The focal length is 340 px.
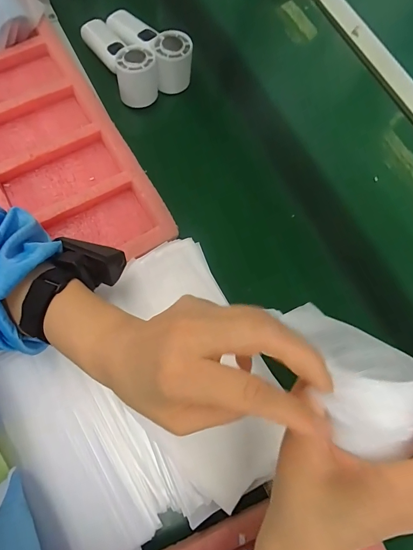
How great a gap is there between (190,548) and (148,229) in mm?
317

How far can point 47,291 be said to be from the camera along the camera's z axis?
0.258 meters

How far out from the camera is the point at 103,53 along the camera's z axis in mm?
452

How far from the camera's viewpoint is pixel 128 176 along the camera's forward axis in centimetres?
39.6

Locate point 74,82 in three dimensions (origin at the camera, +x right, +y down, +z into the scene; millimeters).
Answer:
(-181, -255, 423)

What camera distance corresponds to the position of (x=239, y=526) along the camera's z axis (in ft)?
1.057

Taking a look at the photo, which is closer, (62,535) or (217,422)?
(217,422)

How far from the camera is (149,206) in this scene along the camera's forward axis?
398 millimetres

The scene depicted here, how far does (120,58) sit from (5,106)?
16.0 centimetres

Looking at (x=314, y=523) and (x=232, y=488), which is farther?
(x=232, y=488)

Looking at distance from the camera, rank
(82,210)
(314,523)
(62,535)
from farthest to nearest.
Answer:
(82,210) > (62,535) > (314,523)

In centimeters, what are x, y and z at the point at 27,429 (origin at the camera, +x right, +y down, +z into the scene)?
(-19.1, 16.1, 32.7)

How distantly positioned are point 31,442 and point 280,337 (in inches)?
11.85

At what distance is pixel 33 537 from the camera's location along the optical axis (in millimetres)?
264

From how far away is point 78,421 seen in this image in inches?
13.47

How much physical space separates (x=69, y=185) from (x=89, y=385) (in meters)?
0.239

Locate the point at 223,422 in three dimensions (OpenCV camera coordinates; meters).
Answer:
(0.006, 0.089, 0.210)

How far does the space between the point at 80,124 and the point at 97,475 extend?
0.409 metres

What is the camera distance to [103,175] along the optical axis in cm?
40.4

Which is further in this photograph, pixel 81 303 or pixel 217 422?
pixel 81 303

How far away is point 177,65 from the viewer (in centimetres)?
45.1

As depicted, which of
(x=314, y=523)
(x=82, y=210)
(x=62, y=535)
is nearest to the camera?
(x=314, y=523)

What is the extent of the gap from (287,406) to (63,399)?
0.265 m
